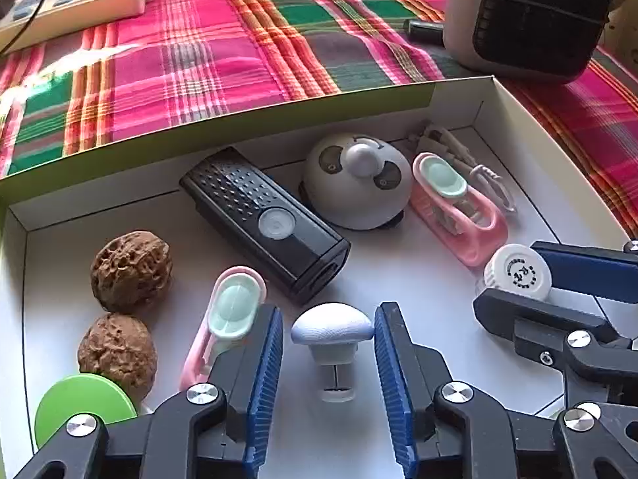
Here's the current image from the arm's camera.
Suppose the planner flips the frame vertically. Which side, right or left, holds the pink clip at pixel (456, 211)?
A) right
B) left
A
Should the camera pan left to bring the pink clip to the centre of the shot?
A) yes
B) no
B
